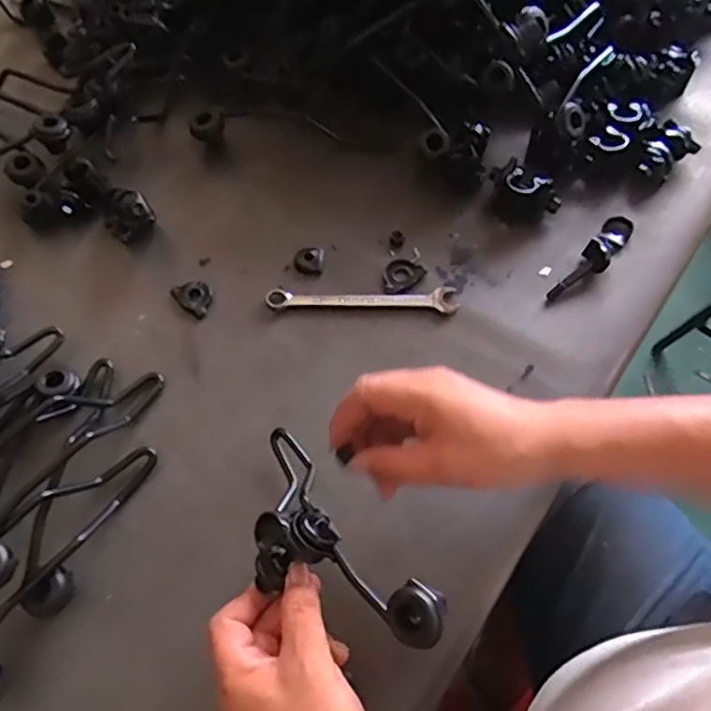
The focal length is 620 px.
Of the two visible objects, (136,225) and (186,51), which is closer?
(136,225)

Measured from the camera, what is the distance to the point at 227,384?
0.52 metres

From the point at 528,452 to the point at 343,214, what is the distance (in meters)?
0.32

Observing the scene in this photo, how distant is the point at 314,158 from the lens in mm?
635

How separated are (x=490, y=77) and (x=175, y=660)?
570 mm

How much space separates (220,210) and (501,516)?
393mm

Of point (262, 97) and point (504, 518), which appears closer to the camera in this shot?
point (504, 518)

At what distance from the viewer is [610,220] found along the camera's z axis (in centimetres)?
57.1

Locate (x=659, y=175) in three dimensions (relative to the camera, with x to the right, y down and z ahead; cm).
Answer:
(28.1, -16.7, 57.8)

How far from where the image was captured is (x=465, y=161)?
56.9cm

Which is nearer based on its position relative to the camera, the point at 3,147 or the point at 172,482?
the point at 172,482

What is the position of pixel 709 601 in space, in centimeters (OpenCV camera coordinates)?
(28.9, 20.0, 50.9)

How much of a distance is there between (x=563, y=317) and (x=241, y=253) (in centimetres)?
29.5

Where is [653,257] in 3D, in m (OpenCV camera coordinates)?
(0.265, -0.087, 0.556)

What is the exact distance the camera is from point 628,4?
0.65 m

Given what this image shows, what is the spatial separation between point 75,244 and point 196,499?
0.29m

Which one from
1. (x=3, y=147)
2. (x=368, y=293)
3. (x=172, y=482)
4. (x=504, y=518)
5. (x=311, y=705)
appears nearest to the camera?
(x=311, y=705)

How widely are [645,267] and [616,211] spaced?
0.207 feet

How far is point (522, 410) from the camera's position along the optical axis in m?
0.39

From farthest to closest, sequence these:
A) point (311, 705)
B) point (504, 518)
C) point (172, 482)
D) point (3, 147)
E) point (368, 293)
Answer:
point (3, 147) > point (368, 293) > point (172, 482) > point (504, 518) > point (311, 705)

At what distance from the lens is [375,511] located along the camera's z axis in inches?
18.00

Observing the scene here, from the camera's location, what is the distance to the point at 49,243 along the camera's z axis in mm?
602

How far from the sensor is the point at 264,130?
665mm
